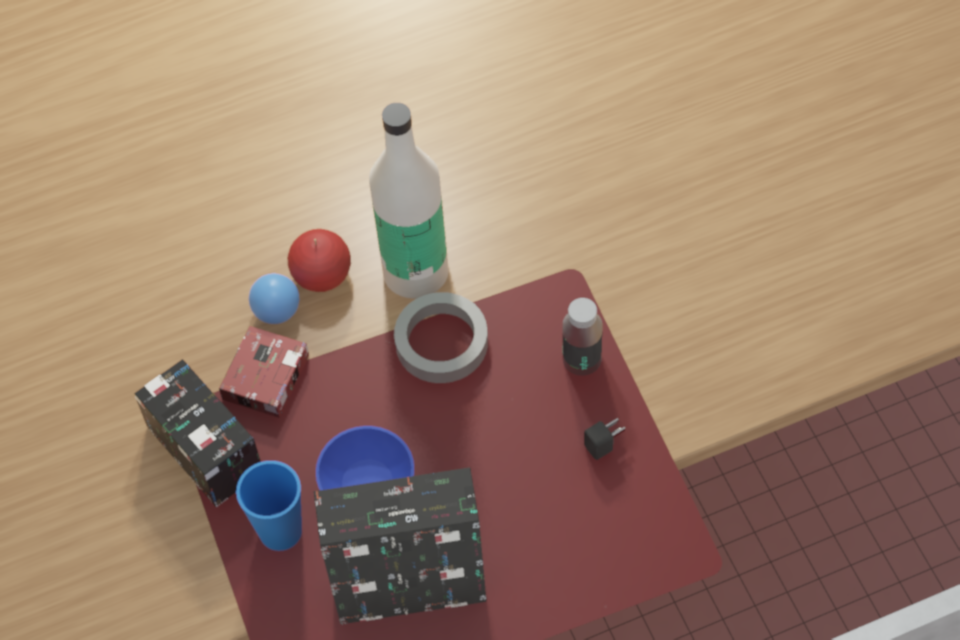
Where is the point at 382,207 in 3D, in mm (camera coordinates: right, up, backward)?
(-104, 120, -2142)

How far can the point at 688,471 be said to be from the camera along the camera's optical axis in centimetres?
291.8

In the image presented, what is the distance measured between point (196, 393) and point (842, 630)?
108.7 cm

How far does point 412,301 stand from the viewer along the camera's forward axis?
2.258 m

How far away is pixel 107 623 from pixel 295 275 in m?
0.440

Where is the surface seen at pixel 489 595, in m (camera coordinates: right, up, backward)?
(0.010, -0.288, -2.100)

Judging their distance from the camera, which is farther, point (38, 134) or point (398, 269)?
point (38, 134)

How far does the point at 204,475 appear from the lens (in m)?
2.097

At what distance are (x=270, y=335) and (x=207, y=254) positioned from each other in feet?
0.506

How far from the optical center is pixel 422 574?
79.17 inches

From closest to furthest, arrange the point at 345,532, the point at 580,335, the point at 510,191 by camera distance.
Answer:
the point at 345,532
the point at 580,335
the point at 510,191

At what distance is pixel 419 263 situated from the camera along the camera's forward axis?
222.6cm

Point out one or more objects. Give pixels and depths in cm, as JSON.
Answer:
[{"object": "bowl", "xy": [363, 458], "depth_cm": 218.1}]

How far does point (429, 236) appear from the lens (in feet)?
7.187

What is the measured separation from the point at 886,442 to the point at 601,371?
0.845 meters

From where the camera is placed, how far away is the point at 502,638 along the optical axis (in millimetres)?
2075

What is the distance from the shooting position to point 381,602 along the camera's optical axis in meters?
2.056

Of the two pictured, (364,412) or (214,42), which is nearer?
(364,412)
